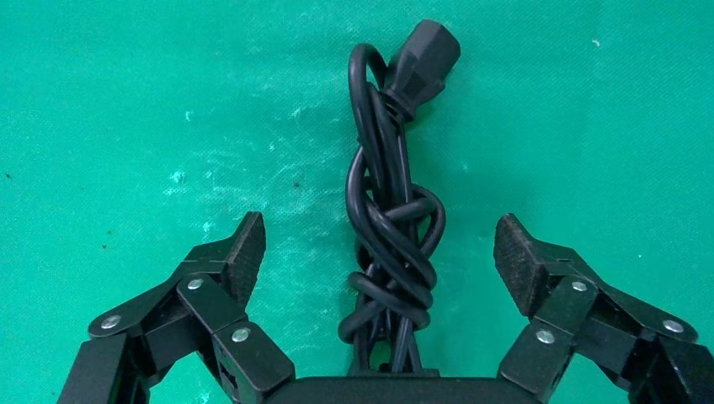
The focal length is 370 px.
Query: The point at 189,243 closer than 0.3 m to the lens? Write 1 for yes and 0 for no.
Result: 1
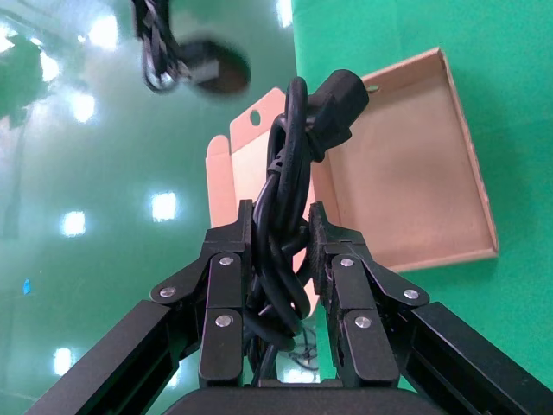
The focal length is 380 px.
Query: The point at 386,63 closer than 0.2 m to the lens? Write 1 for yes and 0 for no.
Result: 0
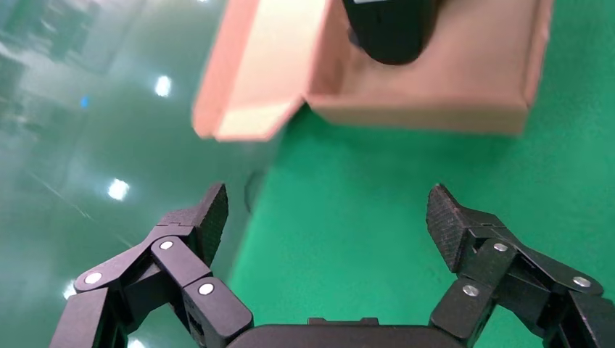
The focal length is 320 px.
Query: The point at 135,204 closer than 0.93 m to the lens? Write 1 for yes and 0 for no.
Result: 1
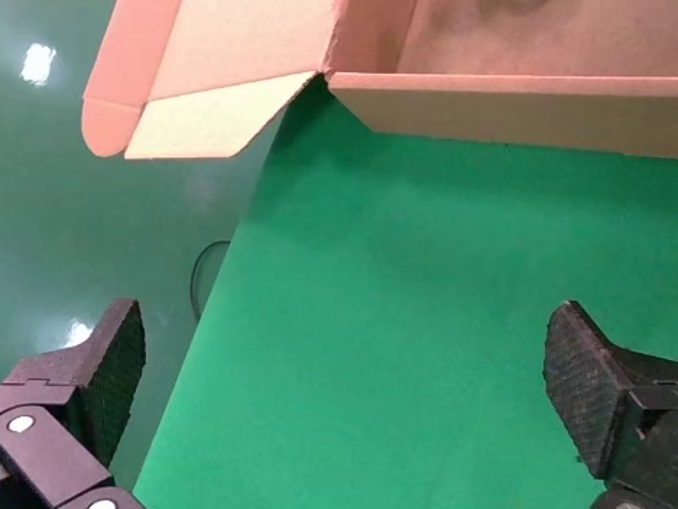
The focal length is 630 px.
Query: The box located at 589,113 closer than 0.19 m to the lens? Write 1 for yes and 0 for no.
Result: 0
